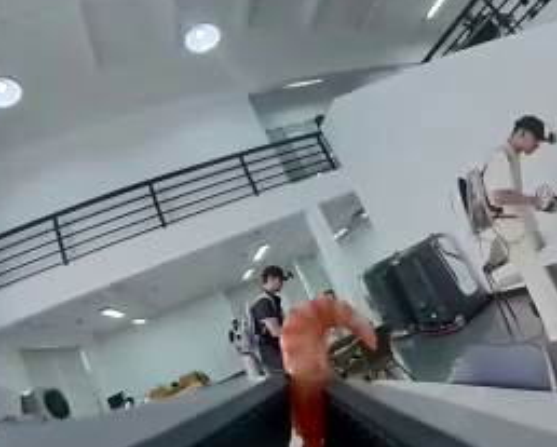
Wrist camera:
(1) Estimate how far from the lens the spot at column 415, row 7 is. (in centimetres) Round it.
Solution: 658 cm
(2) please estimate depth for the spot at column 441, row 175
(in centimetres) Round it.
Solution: 355 cm
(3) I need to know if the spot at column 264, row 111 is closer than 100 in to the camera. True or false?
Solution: False
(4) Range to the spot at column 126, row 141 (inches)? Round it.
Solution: 206 in
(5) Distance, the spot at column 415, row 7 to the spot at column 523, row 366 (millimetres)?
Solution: 8584 mm
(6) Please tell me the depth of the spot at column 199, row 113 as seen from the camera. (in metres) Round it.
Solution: 5.63 m
